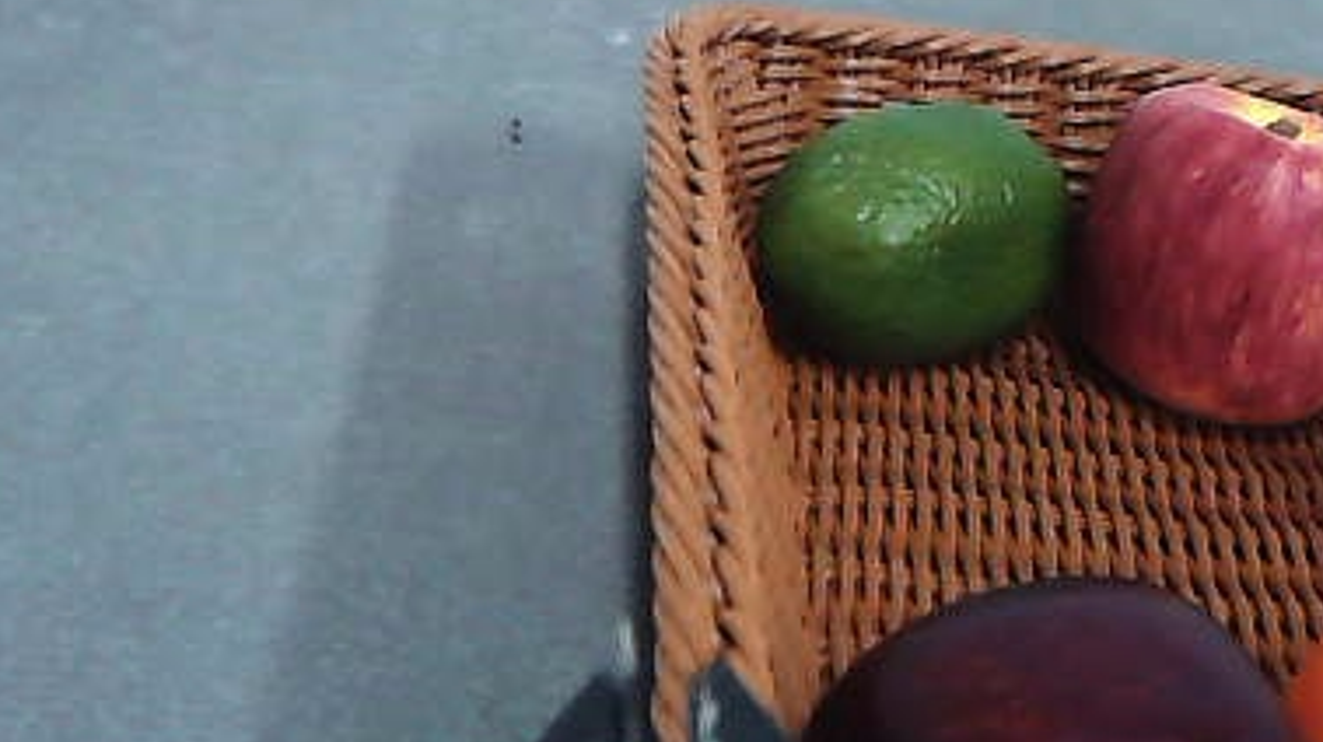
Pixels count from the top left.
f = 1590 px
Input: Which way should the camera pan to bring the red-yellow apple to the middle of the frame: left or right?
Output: Right
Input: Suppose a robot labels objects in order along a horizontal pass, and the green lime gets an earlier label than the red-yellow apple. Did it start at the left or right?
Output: Left
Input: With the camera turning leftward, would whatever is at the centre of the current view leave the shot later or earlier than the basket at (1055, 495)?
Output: Later
